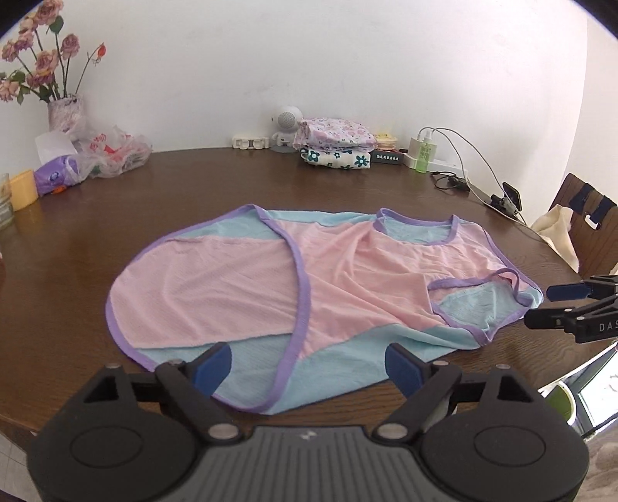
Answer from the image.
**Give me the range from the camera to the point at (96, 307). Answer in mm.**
236 mm

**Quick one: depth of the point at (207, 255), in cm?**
31.5 cm

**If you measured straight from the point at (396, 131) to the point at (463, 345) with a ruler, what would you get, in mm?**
773 mm

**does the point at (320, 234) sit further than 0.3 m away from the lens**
Yep

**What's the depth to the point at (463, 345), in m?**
0.240 m

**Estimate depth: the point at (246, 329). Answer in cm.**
24.0 cm

